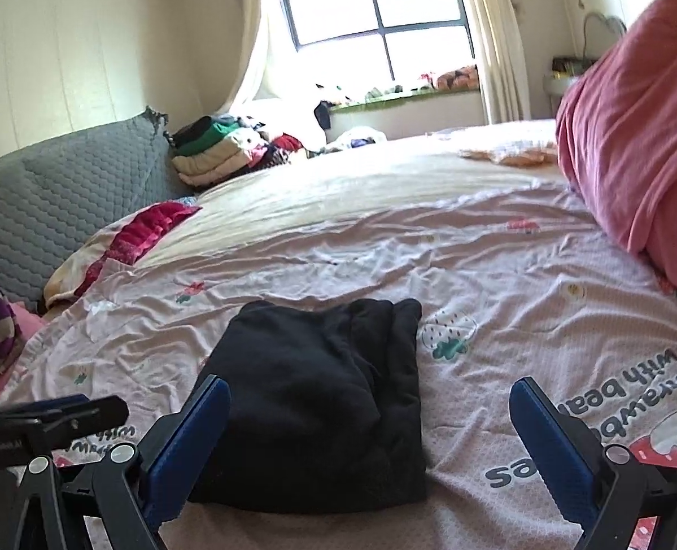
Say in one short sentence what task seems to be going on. A piece of black clothing seems to be getting folded on a bed.
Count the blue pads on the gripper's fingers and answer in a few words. Two blue pads
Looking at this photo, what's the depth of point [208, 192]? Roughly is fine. ~1.7 m
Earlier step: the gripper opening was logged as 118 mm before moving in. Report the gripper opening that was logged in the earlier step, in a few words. 118 mm
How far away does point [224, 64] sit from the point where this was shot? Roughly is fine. ~2.5 m
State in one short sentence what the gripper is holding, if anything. The gripper's jaws are open and don't appear to be holding anything.
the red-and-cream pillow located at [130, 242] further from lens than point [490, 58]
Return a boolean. false
